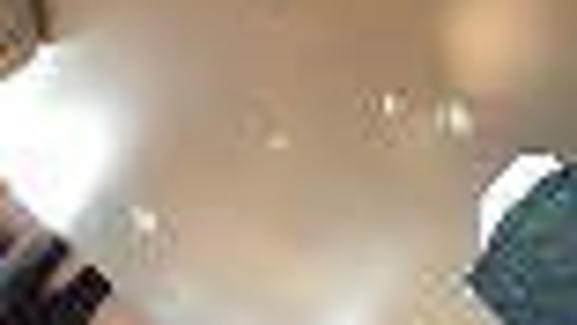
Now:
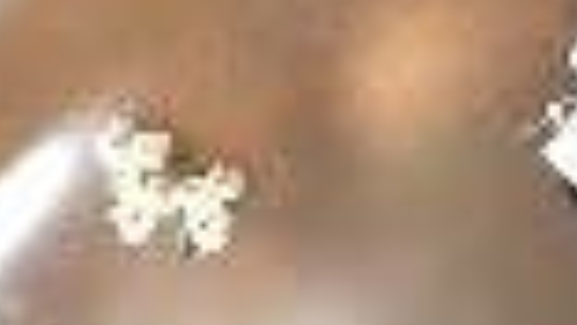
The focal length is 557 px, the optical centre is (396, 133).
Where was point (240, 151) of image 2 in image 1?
out of view
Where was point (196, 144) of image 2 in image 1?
out of view
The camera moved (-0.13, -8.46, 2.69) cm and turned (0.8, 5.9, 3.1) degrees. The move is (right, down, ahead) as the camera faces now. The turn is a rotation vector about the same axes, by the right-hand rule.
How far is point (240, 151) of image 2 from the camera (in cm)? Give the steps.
In image 1: out of view, so can't triangulate
Estimated depth ≈ 12.1 cm
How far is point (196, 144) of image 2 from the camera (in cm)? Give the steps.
In image 1: out of view, so can't triangulate
Estimated depth ≈ 12.5 cm
